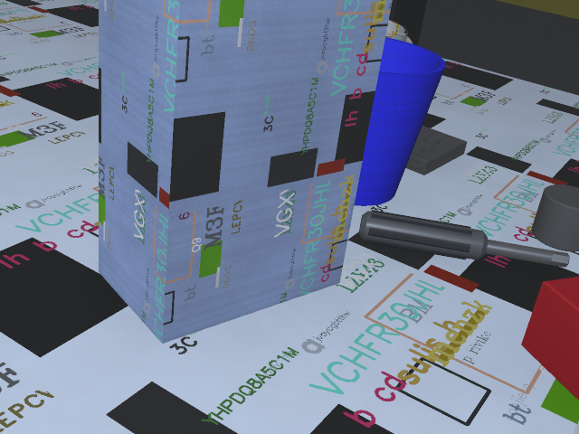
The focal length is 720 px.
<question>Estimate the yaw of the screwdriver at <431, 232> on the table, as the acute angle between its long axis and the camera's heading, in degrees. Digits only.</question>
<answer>86</answer>
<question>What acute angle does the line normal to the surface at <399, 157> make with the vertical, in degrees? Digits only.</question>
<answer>81</answer>
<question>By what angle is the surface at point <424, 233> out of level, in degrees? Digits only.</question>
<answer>51</answer>
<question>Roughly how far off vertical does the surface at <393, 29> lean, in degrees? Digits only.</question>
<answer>1</answer>
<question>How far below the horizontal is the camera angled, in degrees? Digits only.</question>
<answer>28</answer>
